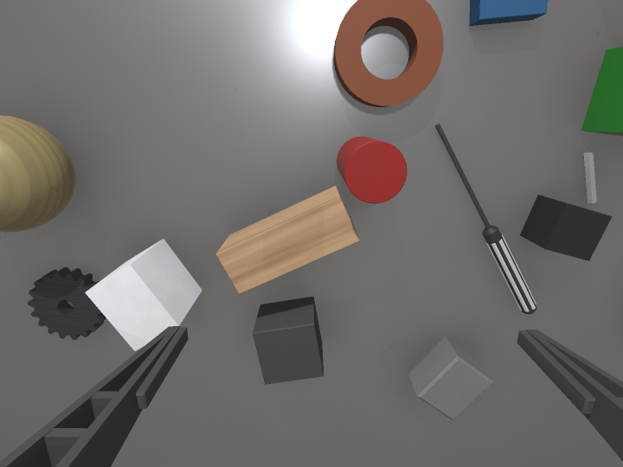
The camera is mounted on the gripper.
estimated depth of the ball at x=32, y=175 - 200 mm.
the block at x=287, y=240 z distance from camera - 222 mm.
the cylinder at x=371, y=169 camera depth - 188 mm.
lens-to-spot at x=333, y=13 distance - 224 mm.
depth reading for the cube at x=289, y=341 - 242 mm.
